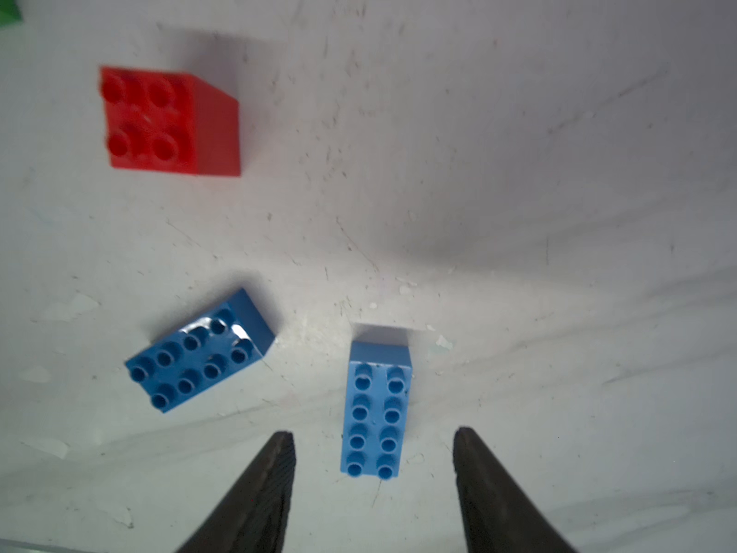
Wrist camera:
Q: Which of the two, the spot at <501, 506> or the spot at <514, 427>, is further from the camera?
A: The spot at <514, 427>.
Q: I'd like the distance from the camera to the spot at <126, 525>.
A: 0.209m.
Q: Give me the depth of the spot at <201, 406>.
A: 0.185m.
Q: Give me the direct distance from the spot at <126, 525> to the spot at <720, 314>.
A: 0.377m.
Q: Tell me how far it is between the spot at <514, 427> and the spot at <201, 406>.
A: 0.186m.
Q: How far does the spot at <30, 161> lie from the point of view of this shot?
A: 0.151m.
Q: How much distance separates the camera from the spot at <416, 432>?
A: 0.188m.
